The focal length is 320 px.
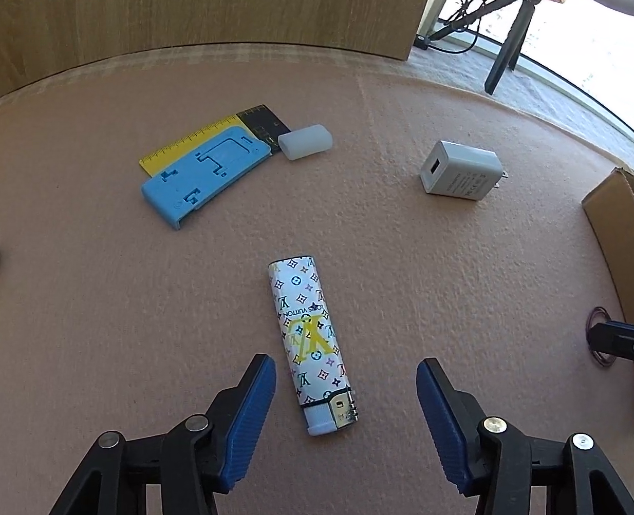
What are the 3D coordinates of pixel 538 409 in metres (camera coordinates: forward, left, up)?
(0.140, -0.133, -0.091)

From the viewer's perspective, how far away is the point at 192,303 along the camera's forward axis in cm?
14.3

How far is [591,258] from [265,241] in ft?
0.93

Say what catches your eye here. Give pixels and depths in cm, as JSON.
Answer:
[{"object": "pink mat", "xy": [87, 339], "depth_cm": 12.4}, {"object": "patterned lighter", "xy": [311, 339], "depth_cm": 13.4}]

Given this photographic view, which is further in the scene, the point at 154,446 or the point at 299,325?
the point at 299,325

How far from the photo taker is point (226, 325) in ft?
0.46

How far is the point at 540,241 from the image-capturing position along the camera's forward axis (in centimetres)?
20.5

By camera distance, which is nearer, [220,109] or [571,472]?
[571,472]

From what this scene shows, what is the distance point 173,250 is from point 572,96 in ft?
2.50

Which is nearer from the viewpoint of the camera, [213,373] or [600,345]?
[213,373]

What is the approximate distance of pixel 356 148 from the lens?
21.1cm

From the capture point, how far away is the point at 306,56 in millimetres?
271

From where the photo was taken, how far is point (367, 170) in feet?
0.66

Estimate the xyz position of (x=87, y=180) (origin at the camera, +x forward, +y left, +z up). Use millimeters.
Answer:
(166, 154, 53)

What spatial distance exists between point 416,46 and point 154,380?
45.6 centimetres

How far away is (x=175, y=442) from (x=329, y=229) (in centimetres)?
13.3

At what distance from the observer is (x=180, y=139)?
19.0 centimetres

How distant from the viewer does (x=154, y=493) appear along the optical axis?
3.85 inches
